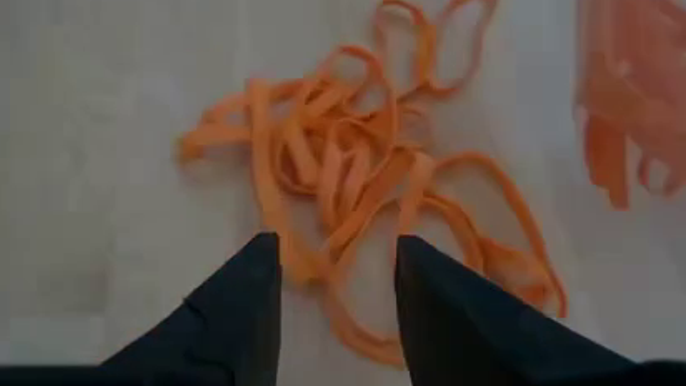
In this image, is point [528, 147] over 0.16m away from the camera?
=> yes
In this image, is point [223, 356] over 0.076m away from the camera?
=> no
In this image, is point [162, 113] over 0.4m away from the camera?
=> no
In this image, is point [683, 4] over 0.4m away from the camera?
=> no
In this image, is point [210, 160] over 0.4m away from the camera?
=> no
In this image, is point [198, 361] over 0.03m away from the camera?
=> yes
